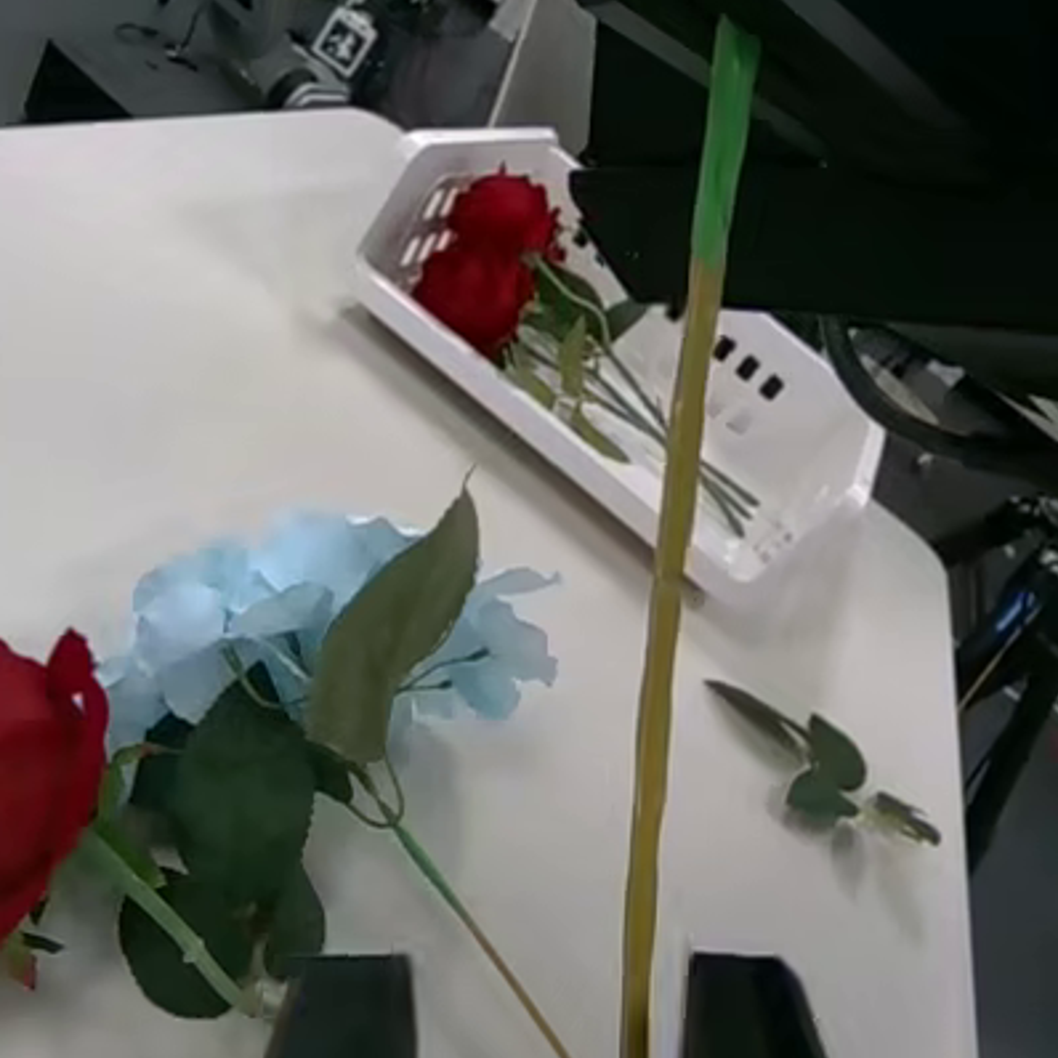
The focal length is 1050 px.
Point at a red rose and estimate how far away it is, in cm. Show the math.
Position in the image: (482, 296)
Edges: (433, 254), (518, 318)
Size in the image = √((518 − 433)² + (318 − 254)²) = 106 px
Physical size ≈ 7.2 cm
Depth = focal length × physical size / size in the image = 1050 × 7.2 / 106 = 71.3 cm
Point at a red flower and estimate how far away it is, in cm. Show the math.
Position in the image: (506, 213)
Edges: (455, 201), (557, 222)
Size in the image = √((557 − 455)² + (222 − 201)²) = 104 px
Physical size ≈ 7.0 cm
Depth = focal length × physical size / size in the image = 1050 × 7.0 / 104 = 70.7 cm
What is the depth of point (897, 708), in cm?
72.0
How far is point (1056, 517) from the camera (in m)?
1.22
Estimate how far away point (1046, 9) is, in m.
0.11
